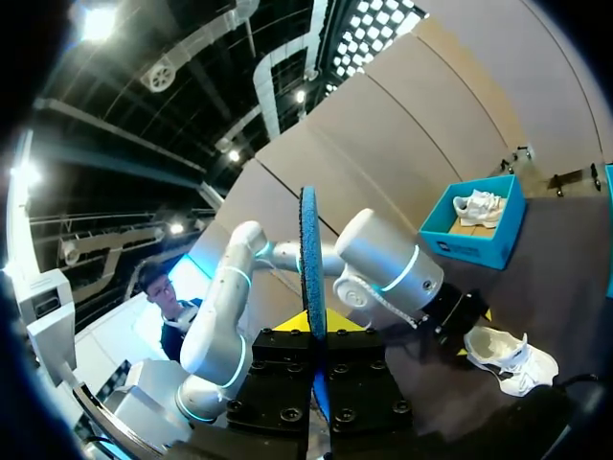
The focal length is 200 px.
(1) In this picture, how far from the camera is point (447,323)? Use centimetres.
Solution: Approx. 27.7 centimetres.
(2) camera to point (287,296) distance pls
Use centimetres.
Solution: Approx. 205.6 centimetres.
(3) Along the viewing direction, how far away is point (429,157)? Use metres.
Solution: Approx. 1.756 metres.
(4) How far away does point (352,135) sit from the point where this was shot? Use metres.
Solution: Approx. 1.759 metres.
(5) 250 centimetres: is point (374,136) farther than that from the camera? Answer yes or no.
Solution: No.
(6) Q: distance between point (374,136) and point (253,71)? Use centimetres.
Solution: Approx. 437.2 centimetres.
